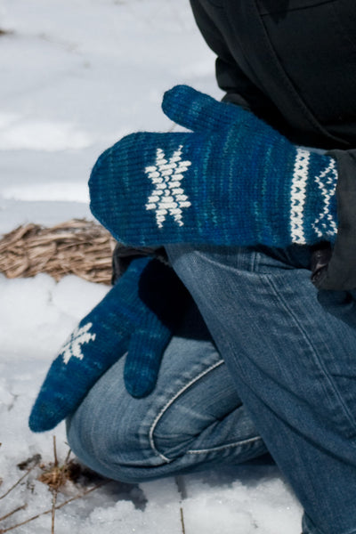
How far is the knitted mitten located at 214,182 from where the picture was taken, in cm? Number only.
102.0
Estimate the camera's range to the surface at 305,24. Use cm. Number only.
108.4
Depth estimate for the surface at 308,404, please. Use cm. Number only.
110.5
